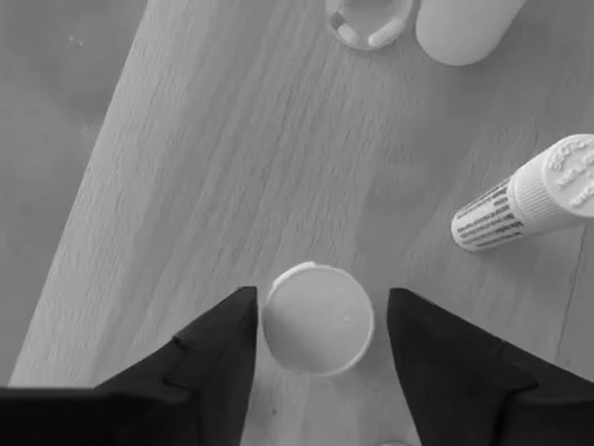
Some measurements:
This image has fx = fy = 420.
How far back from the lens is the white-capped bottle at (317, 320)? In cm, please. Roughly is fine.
10 centimetres.
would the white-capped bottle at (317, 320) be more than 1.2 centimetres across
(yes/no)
Yes.
